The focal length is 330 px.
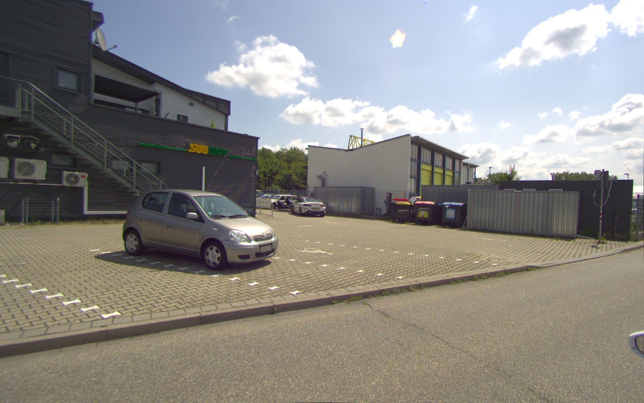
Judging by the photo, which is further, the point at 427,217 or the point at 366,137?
the point at 366,137

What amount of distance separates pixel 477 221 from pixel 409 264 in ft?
43.0

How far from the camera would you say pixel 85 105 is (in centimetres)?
1373

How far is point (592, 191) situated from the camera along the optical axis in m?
17.6

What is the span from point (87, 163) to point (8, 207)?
294 centimetres

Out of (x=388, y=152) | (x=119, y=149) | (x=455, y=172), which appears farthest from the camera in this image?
(x=455, y=172)

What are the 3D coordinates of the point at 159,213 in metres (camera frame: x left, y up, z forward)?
(3.54, -0.20, 7.10)

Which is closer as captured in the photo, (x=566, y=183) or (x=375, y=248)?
(x=375, y=248)

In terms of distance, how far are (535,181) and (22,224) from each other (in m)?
23.8

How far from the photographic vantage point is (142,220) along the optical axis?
7.25 m

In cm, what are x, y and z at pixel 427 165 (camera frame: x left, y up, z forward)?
(-959, 347, 3069)

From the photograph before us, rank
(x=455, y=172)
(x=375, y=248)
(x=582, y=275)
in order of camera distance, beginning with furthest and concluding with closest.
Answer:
(x=455, y=172) → (x=375, y=248) → (x=582, y=275)

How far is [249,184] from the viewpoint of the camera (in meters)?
20.2

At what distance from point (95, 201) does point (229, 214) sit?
10563mm

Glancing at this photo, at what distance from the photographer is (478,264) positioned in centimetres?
805

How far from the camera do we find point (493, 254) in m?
9.73

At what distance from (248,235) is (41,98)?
1196cm

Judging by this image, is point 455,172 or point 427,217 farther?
point 455,172

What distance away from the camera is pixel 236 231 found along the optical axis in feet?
22.0

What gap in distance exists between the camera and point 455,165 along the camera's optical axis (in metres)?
37.8

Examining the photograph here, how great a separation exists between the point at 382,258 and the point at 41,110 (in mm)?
13897

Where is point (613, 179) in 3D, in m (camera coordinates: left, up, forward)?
(-14.95, 1.24, 17.07)

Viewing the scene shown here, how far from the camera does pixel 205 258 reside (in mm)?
6559
